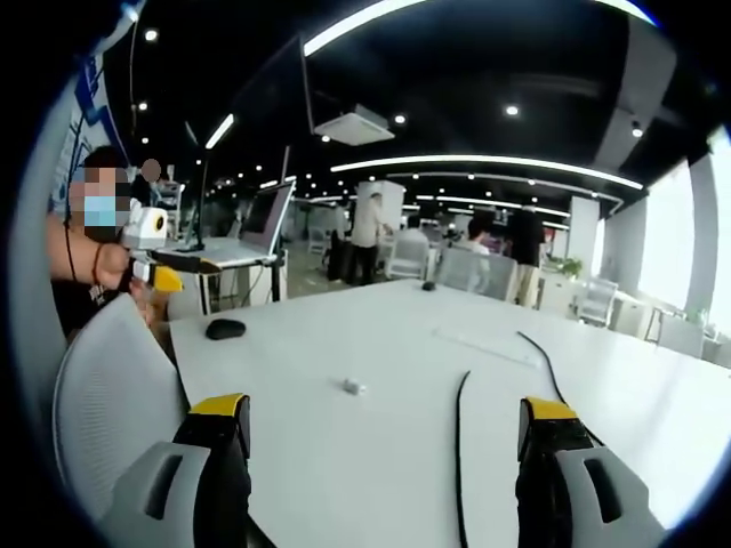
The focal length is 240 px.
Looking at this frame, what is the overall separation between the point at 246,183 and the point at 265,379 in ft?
18.826

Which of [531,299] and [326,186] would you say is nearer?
[531,299]

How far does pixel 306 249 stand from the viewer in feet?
17.364

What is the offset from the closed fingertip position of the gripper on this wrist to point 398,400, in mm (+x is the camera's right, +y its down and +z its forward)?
(31, 122, 227)

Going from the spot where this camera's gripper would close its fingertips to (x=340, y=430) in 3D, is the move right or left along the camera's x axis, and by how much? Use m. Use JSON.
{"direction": "left", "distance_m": 0.050}

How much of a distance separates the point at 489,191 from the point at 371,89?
3982 mm

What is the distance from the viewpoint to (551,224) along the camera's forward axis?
4865 mm

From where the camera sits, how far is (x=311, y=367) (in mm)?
419

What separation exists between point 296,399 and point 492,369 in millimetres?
395

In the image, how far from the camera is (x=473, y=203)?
17.167 ft

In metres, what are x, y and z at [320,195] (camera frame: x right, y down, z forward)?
(-1.338, -2.126, 5.433)

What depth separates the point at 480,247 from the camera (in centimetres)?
240.6

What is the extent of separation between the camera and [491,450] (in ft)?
0.786

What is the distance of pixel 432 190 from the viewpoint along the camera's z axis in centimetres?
534.2

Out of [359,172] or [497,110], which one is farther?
[359,172]

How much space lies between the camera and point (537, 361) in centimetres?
48.4

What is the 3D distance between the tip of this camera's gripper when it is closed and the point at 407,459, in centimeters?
18.7

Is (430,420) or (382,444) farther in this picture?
(430,420)

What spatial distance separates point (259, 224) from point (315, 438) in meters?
0.731

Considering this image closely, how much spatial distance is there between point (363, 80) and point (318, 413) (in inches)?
122.89

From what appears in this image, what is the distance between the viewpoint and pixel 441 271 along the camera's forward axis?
135.2cm

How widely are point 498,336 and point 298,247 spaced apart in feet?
17.099

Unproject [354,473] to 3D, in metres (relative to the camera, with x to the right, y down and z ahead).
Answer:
(-0.024, 0.210, 0.209)

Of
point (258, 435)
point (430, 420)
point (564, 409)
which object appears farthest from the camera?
point (430, 420)

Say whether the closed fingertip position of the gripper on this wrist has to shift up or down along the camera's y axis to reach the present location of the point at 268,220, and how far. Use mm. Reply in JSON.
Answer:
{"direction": "up", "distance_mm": 271}

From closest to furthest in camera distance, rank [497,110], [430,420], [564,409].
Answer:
[564,409], [430,420], [497,110]

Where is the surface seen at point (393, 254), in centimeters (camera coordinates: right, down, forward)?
(21.9, -38.5, 305.3)
